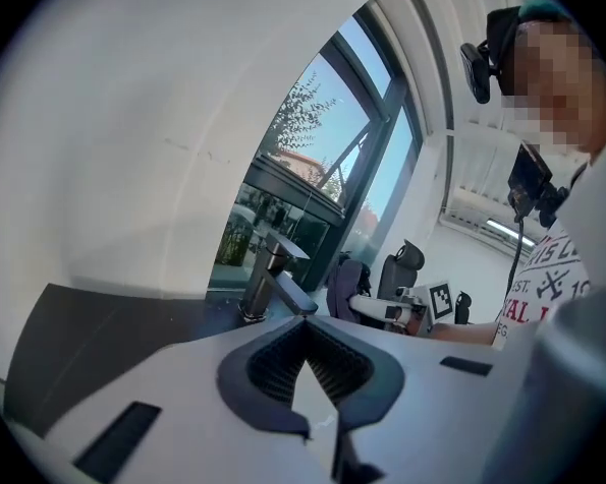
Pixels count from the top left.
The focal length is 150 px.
**Question:** Depth check: which is nearer the camera, the spot at pixel (x=204, y=213) or the spot at pixel (x=431, y=250)?
**Answer:** The spot at pixel (x=204, y=213).

**Question:** Need depth of the spot at pixel (x=393, y=266) from the camera.
**Answer:** 90.4 centimetres.

**Question:** Tell me how far into the scene the faucet located at (x=274, y=281) sits, measured from the camera.
**Answer:** 25.7 centimetres.

**Question:** Is the spot at pixel (x=398, y=317) or is the spot at pixel (x=366, y=233) the farther one from the camera?
**Answer:** The spot at pixel (x=366, y=233).

**Question:** How far from the camera would you say the spot at pixel (x=199, y=283) is?
**Answer:** 28.9 centimetres.

